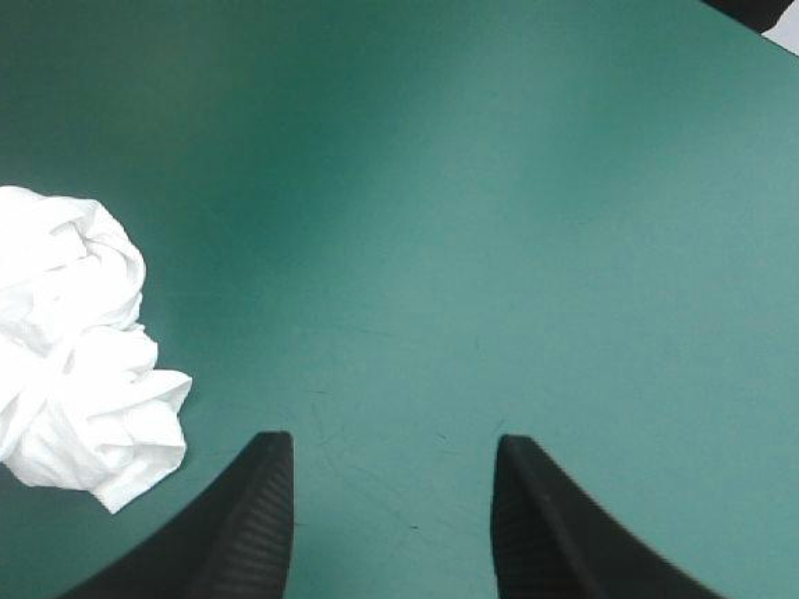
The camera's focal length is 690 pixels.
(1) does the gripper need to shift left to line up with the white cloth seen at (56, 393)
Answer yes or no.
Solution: yes
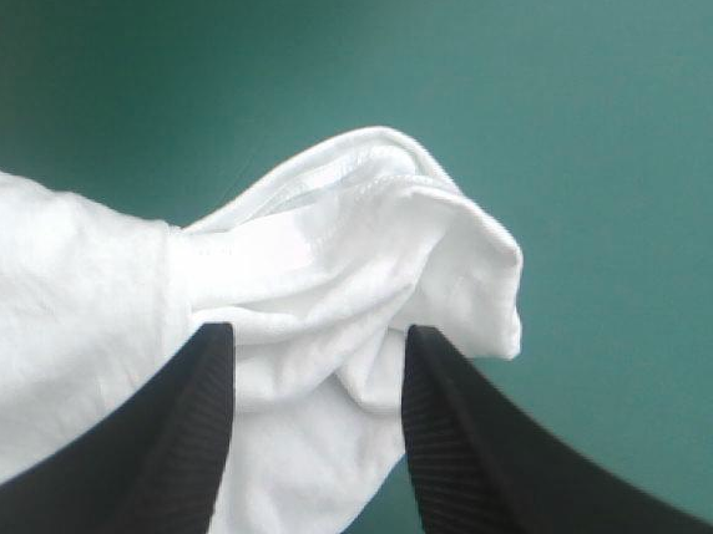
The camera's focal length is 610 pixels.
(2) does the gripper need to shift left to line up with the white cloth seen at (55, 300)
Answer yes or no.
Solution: yes
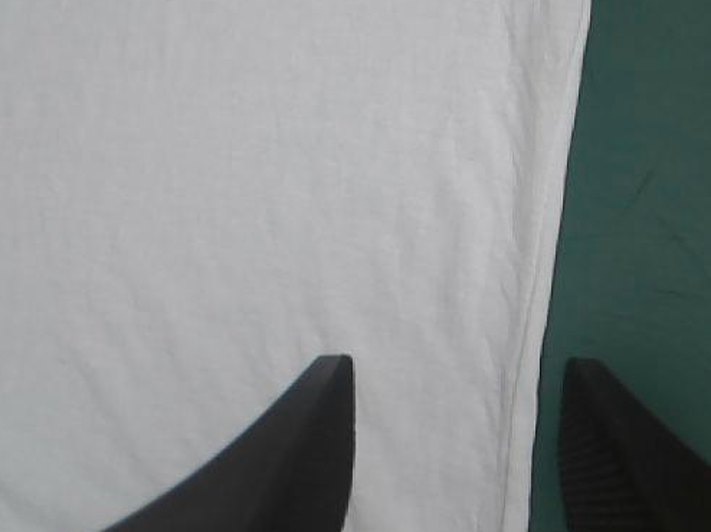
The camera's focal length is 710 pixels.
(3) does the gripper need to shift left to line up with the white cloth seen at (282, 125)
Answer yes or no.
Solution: yes
